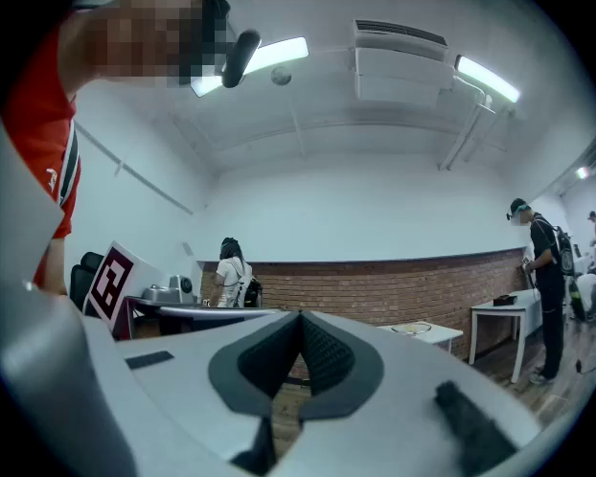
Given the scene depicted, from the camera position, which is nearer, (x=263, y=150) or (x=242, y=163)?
(x=263, y=150)

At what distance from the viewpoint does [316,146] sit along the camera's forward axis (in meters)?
2.105

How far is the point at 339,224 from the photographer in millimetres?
1719

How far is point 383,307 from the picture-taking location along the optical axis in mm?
1398

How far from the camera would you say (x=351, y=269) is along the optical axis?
5.395 ft

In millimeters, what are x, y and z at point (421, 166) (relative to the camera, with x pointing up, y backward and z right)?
(1171, -1769, 1967)

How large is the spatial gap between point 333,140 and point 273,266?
210.8 centimetres

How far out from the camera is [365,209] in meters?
1.715

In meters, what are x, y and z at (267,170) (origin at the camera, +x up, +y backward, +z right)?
(1.163, -2.339, -0.518)

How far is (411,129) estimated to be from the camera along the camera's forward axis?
60.94 inches

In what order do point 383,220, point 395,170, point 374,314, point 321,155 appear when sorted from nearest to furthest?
point 374,314, point 383,220, point 395,170, point 321,155

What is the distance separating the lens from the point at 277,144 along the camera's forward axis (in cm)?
212.8

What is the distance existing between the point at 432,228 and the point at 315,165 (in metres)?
1.888

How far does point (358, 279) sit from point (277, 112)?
2480 millimetres

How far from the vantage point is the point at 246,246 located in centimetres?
190.8

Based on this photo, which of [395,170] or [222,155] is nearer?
[395,170]

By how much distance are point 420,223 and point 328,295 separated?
145.8 cm

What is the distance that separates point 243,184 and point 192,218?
1075 millimetres

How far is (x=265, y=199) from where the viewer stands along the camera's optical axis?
6.924 ft

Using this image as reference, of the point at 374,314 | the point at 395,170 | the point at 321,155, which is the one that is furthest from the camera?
the point at 321,155

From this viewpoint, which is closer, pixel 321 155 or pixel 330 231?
pixel 330 231

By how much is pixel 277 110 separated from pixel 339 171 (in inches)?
49.87

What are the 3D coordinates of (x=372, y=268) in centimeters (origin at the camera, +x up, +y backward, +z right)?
(-35.6, -158.8, 88.1)
